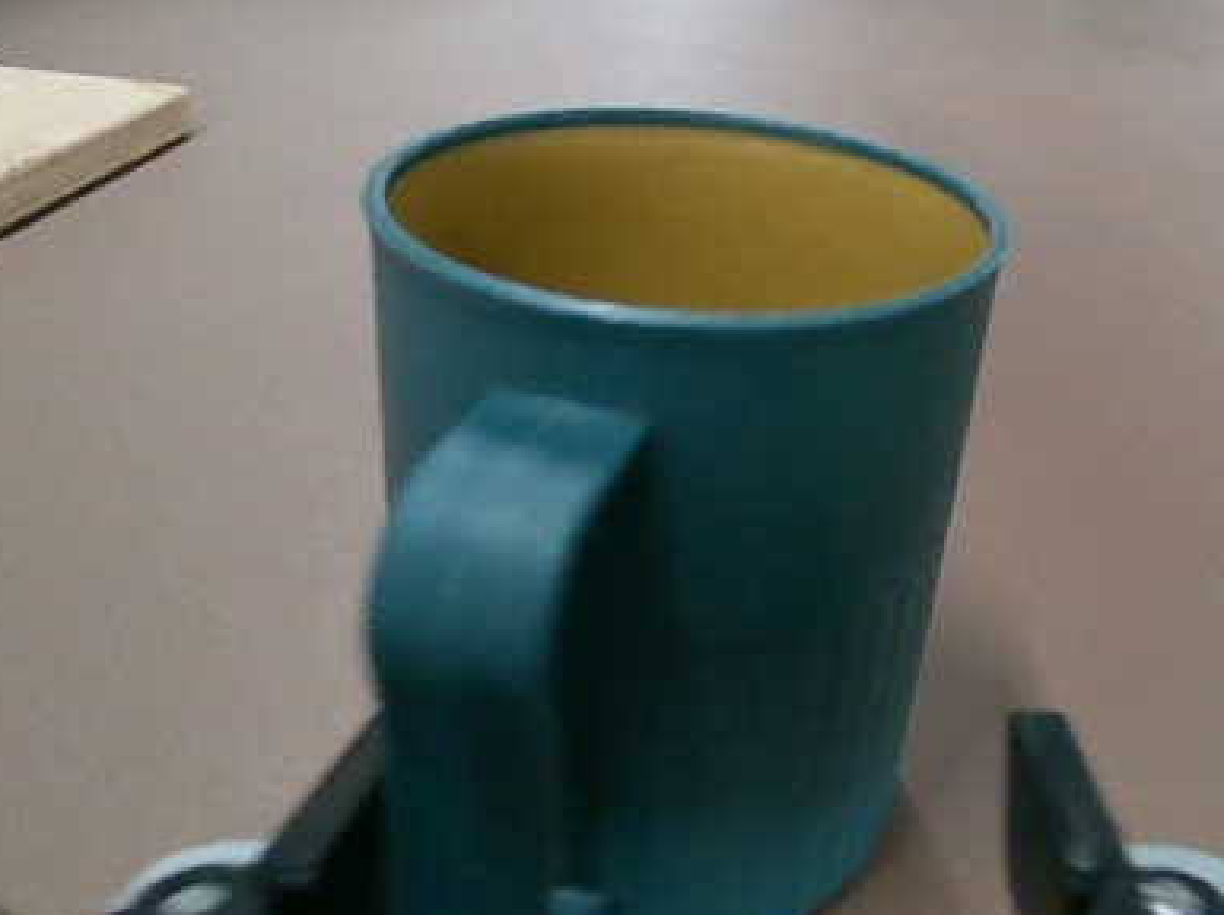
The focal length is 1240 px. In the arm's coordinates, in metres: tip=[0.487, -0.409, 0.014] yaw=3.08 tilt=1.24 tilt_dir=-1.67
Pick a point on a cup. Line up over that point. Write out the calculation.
Cup: pixel (732, 468)
Spot straight below the gripper: (713, 878)
Offset right in the image ≈ -0.002 m
Offset up in the image ≈ -0.017 m (as if seen from straight overhead; perspective puts the point's pixel above the landing spot)
Image right, in the arm's axes = (cos(yaw), sin(yaw)) = (cos(3.08), sin(3.08)) = (-0.998, 0.062)
Image up, in the arm's axes = (-sin(yaw), cos(yaw)) = (-0.062, -0.998)
Move = offset right × image right + offset up × image up = -0.002 × (-0.998, 0.062) + (-0.017) × (-0.062, -0.998) = (0.003, 0.017) m
Goal = tip + move = (0.487, -0.409) + (0.003, 0.017) = (0.490, -0.392) m
Distance to move = √(0.003² + 0.017²) = 0.017 m
Lined up to begin with (within 0.02 m)? 0.017 < 0.02, so yes
